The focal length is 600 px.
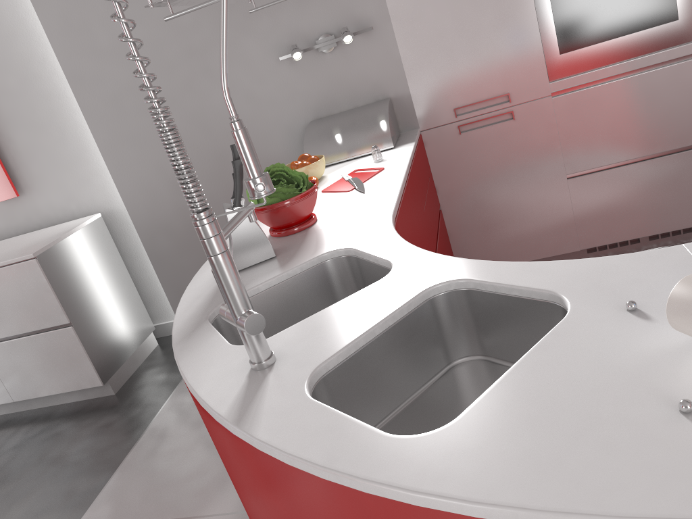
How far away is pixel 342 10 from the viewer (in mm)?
2678

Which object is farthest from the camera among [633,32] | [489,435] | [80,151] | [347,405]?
[80,151]

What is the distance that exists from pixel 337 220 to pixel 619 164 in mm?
1604

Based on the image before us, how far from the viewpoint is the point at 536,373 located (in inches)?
33.1

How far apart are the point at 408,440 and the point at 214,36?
250 centimetres

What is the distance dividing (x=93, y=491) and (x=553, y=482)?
92.3 inches

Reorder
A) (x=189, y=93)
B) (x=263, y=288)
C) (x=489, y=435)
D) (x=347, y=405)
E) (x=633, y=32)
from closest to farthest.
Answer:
(x=489, y=435) → (x=347, y=405) → (x=263, y=288) → (x=633, y=32) → (x=189, y=93)

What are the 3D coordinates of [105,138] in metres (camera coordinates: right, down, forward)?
(-1.26, -0.63, 3.13)

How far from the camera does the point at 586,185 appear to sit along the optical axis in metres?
2.80

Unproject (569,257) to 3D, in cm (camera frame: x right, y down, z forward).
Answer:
(112, -1, 301)

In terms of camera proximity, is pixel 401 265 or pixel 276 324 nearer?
pixel 401 265

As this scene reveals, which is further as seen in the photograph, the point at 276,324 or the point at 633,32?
the point at 633,32

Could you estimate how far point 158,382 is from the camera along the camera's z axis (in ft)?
10.7

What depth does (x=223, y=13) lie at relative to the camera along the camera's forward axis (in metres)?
0.88

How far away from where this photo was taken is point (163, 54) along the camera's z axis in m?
2.90

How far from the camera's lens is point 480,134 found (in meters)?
2.79

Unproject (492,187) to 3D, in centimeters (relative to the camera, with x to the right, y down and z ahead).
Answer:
(71, -35, 288)

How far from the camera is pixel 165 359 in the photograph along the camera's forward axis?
3.49 m

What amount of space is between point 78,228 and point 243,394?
2.61m

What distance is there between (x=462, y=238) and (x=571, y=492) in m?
2.42

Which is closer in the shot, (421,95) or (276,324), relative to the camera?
(276,324)

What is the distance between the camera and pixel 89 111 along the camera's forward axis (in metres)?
3.08

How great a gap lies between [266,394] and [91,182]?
2.90m
